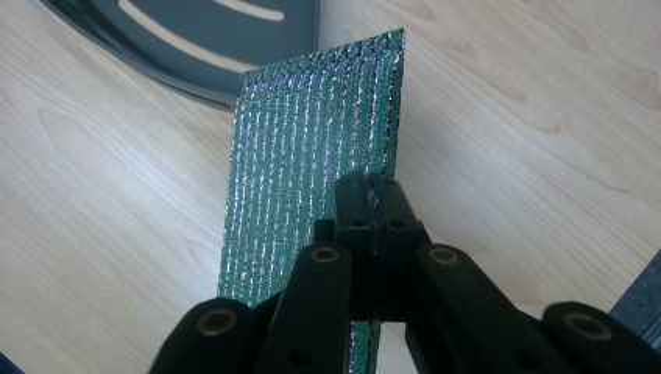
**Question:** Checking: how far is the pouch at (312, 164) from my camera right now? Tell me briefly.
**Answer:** Roughly 144mm from the viewpoint.

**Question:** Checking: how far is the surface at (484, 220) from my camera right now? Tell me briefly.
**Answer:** Roughly 230mm from the viewpoint.

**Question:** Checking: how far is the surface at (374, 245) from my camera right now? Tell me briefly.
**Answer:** Roughly 80mm from the viewpoint.

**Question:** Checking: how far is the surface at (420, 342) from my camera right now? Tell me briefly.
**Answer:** Roughly 70mm from the viewpoint.

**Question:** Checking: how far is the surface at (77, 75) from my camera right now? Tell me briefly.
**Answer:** Roughly 219mm from the viewpoint.

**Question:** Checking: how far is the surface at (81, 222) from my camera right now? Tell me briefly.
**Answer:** Roughly 216mm from the viewpoint.

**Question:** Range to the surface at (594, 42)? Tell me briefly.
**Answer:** Maybe 238mm.

